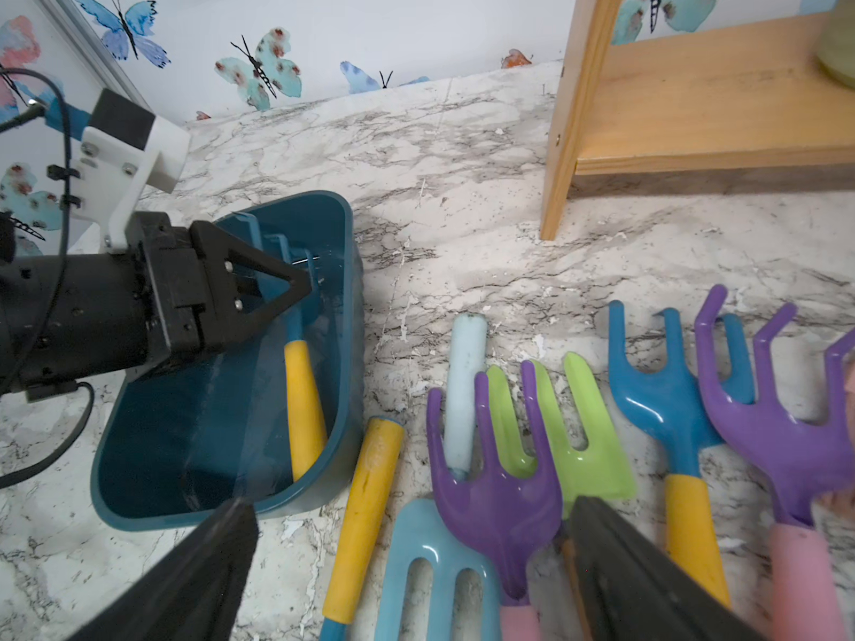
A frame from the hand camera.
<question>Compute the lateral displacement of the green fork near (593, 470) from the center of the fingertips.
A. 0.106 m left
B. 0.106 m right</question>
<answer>B.</answer>
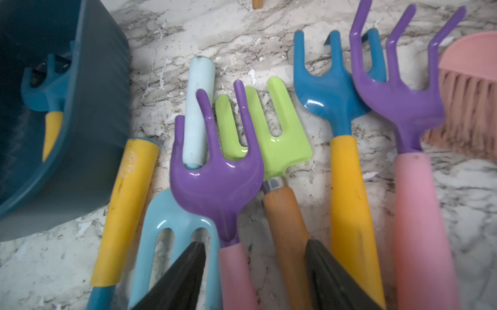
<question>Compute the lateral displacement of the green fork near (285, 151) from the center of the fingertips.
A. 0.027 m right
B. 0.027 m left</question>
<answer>A.</answer>
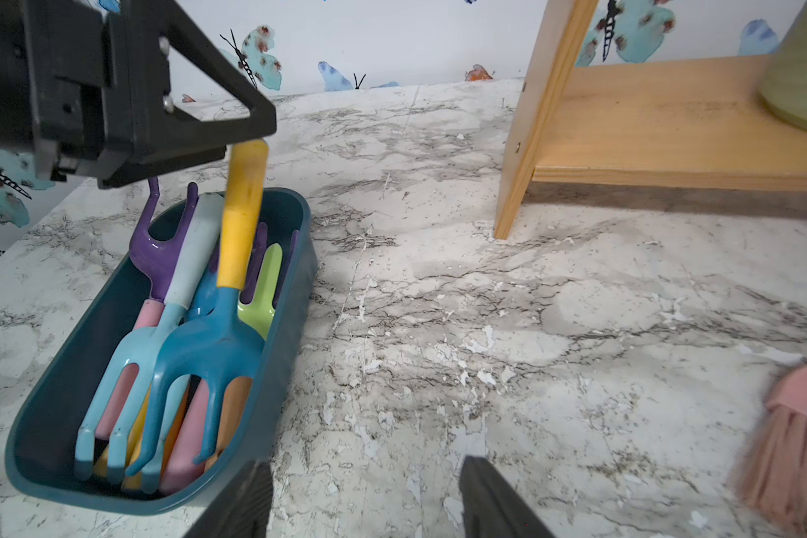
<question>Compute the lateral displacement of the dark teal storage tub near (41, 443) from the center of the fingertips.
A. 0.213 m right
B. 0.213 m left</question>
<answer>B.</answer>
